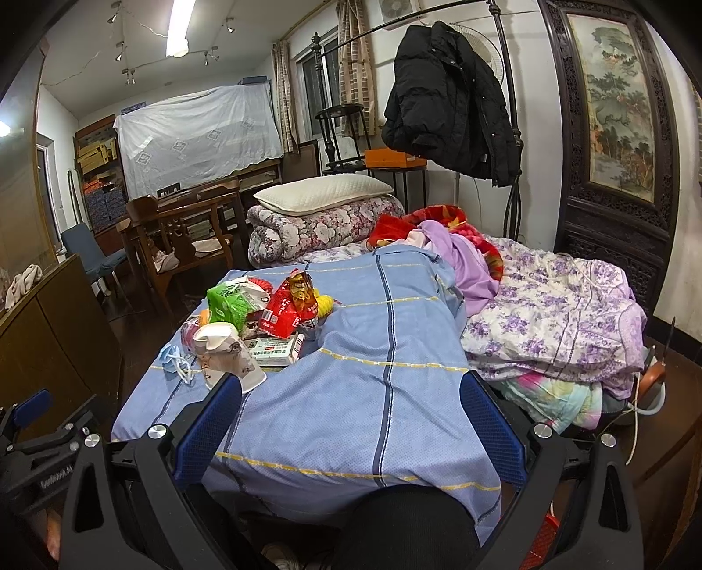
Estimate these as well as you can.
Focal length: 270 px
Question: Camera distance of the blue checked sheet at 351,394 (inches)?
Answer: 11.6 inches

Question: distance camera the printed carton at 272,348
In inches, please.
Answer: 13.4 inches

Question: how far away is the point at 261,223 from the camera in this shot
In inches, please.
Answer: 50.6 inches

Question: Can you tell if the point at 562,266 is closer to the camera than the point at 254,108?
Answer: yes

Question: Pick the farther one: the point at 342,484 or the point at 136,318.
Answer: the point at 136,318

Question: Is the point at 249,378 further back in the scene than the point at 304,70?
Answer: no

